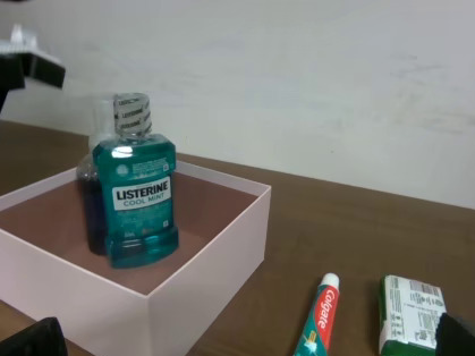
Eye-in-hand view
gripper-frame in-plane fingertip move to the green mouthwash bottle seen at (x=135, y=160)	left: 10 centimeters; down: 3 centimeters
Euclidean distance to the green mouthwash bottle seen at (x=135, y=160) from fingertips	27 centimeters
